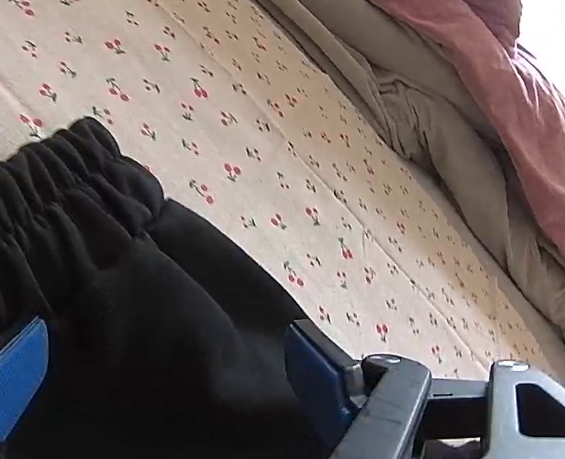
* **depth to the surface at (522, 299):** 750 mm
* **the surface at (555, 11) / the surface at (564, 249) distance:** 2048 mm
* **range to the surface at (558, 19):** 2318 mm
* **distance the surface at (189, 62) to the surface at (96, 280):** 282 mm
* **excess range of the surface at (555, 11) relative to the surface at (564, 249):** 1574 mm
